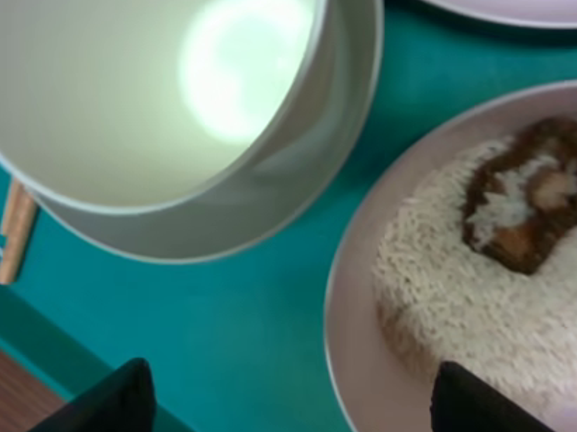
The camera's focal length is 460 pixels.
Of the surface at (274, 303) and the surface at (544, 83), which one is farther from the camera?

the surface at (274, 303)

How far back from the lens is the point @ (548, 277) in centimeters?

14.3 cm

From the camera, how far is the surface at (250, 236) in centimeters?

12.5 cm

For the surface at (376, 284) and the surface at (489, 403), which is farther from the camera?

the surface at (376, 284)

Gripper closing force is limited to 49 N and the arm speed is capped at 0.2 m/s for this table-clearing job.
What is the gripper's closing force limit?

49 N

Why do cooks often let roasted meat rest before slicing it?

Resting helps the meat keep more of its juices when it is cut.

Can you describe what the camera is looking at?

A pale dish holding white rice with a brown topping sits on the right, on a teal surface. A large, empty-looking pale container sits on something round at the upper left. Two dark gripper tips show at the bottom edge.

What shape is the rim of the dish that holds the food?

The rim is rounded.

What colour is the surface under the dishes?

It is teal, a blue-green colour.

